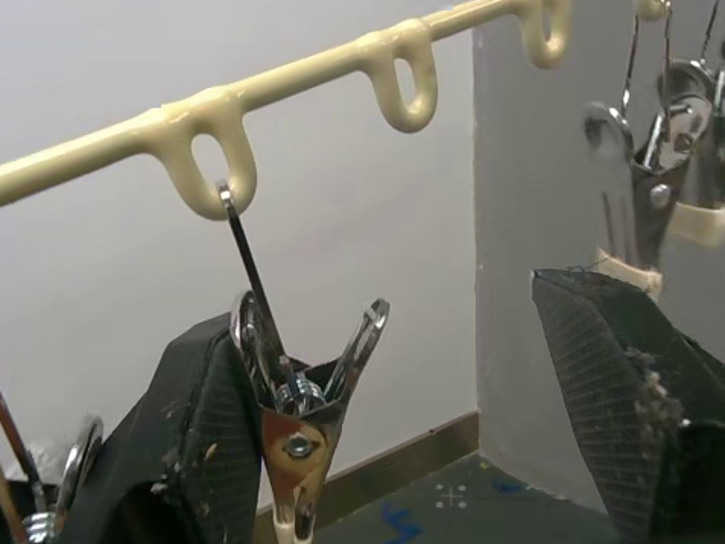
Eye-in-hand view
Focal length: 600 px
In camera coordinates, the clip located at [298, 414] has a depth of 0.09 m.
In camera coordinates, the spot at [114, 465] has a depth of 0.07 m.
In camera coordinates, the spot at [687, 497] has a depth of 0.07 m.
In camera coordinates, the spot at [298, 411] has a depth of 0.09 m.
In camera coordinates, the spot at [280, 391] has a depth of 0.09 m.
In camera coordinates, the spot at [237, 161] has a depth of 0.11 m.
